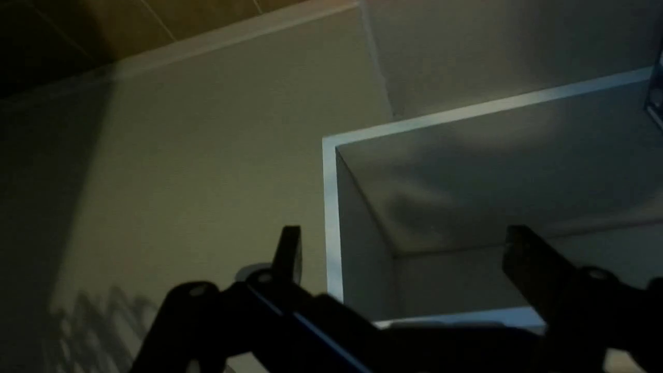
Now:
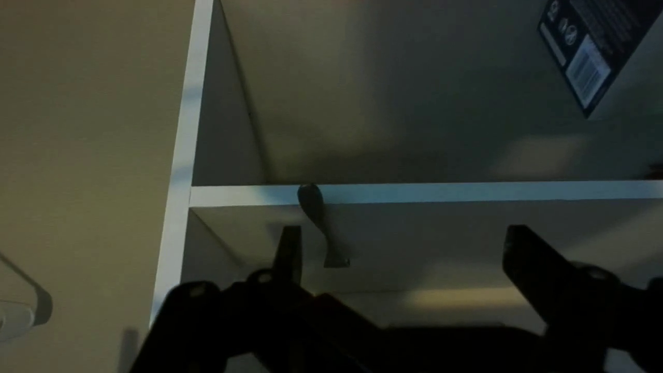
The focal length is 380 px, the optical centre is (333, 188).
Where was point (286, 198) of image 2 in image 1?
hidden
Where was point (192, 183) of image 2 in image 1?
hidden
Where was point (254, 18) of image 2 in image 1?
[367, 154]
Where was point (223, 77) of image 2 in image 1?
[350, 208]
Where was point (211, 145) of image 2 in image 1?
[351, 275]
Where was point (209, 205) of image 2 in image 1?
hidden
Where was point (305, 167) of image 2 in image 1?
[427, 240]
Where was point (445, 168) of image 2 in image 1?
[577, 220]
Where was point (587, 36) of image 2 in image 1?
out of view
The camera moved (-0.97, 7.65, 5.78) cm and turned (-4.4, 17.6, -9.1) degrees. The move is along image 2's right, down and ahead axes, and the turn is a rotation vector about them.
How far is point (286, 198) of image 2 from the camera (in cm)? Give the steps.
Same point in image 1: hidden, so can't triangulate
Depth by eye ≈ 22.4 cm
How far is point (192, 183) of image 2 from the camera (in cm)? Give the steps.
Same point in image 1: hidden, so can't triangulate
Depth by eye ≈ 22.7 cm
